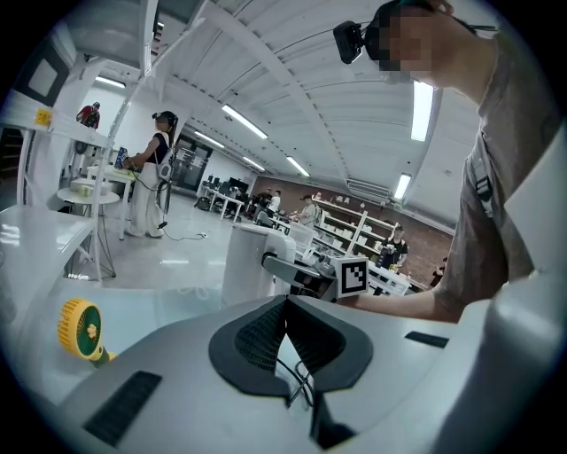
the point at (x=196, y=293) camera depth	1.2 ft
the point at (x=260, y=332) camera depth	0.2 ft
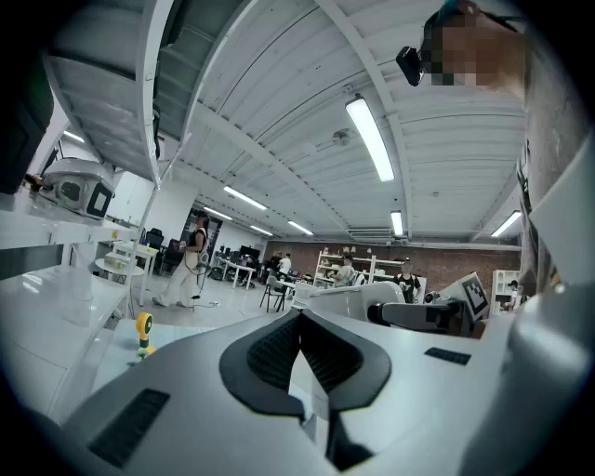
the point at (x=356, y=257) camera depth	14.0 ft
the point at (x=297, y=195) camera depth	11.5 ft
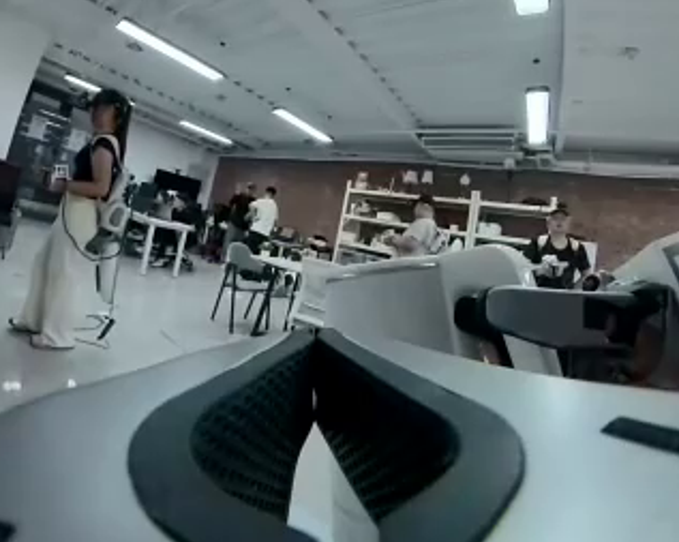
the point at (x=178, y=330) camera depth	8.7 ft
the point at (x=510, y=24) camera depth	6.2 ft
